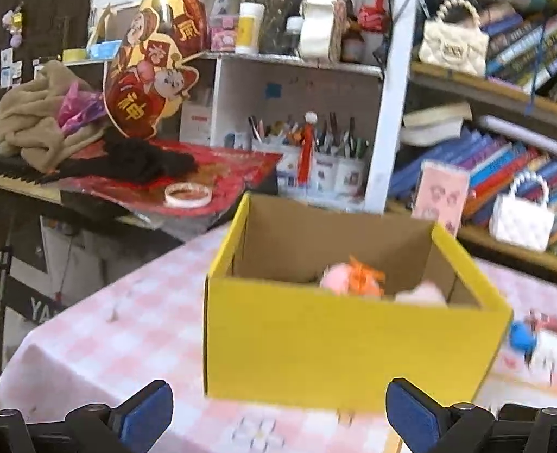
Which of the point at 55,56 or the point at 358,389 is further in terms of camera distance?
the point at 55,56

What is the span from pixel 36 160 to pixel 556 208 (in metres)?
1.186

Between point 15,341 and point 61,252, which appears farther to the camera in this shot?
point 61,252

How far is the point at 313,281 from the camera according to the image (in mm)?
508

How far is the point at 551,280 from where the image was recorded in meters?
0.681

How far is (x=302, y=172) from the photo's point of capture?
0.808 m

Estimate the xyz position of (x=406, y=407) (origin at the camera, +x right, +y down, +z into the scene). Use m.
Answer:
(0.041, 0.056, 0.115)

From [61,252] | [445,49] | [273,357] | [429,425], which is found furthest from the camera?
[61,252]

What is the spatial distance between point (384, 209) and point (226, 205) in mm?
313

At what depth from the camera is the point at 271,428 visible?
294 mm

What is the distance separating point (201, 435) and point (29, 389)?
0.240m

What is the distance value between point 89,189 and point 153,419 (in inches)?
24.17

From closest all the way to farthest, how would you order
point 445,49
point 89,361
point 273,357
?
point 273,357 → point 89,361 → point 445,49

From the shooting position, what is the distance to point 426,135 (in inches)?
29.17

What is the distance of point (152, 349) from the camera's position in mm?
369

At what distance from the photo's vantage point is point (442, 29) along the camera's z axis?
638 mm

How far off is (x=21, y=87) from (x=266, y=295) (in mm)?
1161

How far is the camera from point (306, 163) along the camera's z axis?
0.803 metres

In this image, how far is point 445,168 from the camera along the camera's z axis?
611mm

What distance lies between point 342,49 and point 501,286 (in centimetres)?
56.3

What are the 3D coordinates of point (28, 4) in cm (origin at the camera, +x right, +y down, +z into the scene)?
(-116.8, -111.1, 145.2)

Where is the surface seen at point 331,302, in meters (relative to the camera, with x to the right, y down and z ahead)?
(0.037, 0.053, 0.278)
